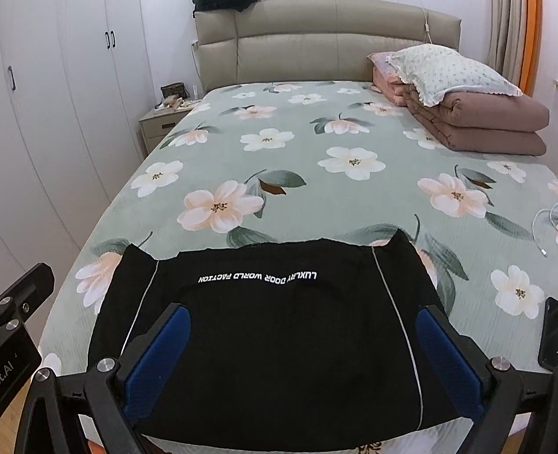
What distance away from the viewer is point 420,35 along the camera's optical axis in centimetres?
137.9

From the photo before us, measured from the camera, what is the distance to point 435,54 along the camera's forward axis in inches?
38.87

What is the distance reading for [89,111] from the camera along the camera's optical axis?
1263mm

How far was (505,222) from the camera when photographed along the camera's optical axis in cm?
53.2

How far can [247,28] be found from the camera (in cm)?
148.9

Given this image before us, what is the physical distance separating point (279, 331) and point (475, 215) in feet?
1.896

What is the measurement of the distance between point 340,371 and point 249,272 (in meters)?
0.184

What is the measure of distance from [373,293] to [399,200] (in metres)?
0.347

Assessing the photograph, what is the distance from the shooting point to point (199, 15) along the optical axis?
1.416m

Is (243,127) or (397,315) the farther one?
(243,127)

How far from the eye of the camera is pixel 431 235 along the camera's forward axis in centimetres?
53.3

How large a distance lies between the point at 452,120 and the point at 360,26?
45.49 inches

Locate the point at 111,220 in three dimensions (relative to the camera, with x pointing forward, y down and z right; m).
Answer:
(0.676, -0.018, -0.485)

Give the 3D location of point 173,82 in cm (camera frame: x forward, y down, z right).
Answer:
(193.1, -120.1, -91.6)

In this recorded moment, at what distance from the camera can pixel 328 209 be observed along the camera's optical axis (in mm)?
623

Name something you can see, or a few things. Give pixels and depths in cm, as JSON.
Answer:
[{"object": "bed", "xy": [350, 182], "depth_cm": 70.2}]

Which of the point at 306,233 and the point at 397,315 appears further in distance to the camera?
the point at 306,233

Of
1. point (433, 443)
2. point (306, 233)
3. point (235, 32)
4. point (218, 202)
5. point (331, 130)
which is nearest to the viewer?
point (433, 443)
